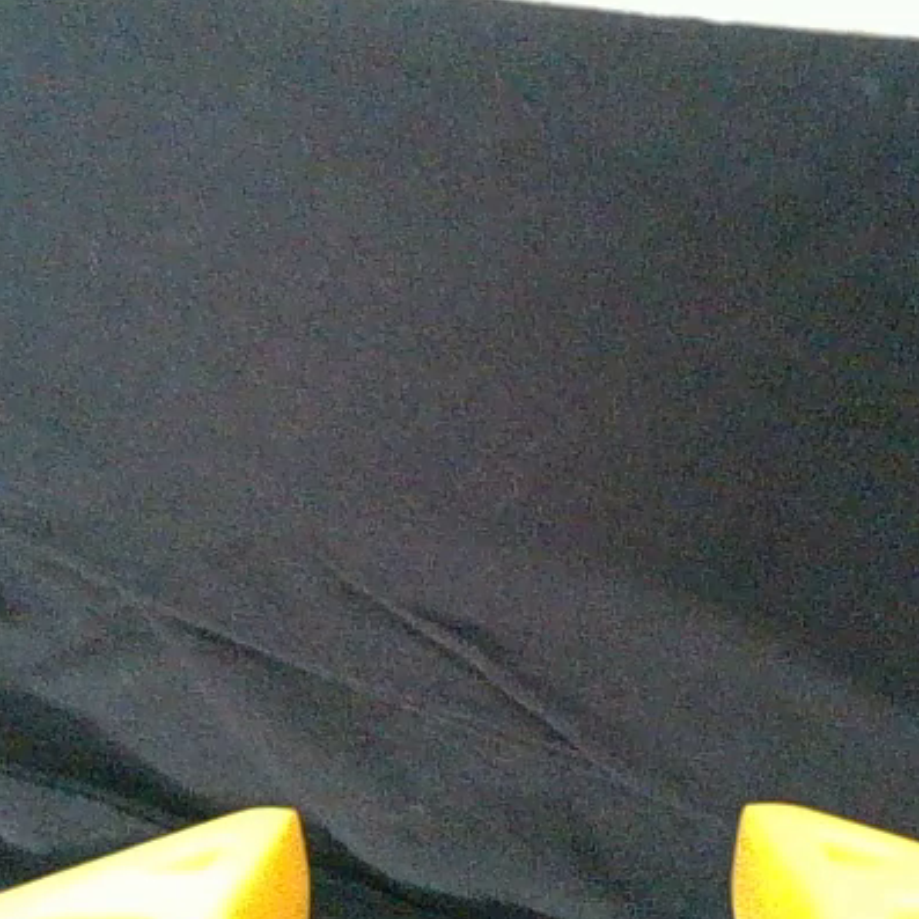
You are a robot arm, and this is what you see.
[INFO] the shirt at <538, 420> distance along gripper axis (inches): 2.1
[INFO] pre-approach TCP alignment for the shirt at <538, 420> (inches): 0.1 right, 1.1 up
